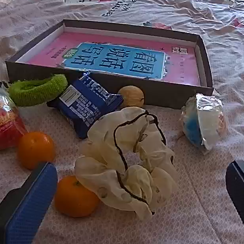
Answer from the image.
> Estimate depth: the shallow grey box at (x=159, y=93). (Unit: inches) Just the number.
12.1
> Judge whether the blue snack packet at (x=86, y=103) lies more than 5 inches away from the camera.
Yes
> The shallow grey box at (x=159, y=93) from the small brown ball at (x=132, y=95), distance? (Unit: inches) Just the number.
1.5
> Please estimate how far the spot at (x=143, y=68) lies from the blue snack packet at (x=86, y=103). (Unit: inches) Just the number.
6.2
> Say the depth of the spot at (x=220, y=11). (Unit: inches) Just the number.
28.6
